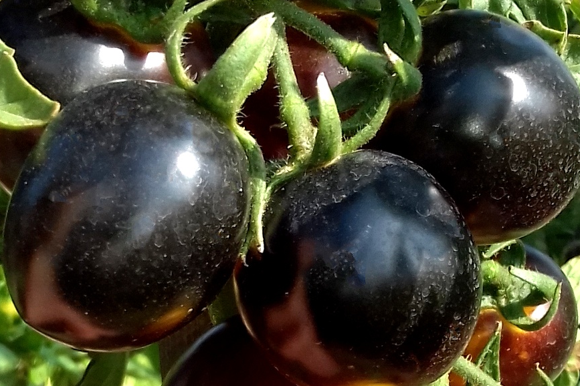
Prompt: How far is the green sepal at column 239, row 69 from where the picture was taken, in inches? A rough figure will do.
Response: 7

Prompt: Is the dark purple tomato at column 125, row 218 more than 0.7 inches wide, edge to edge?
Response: Yep.

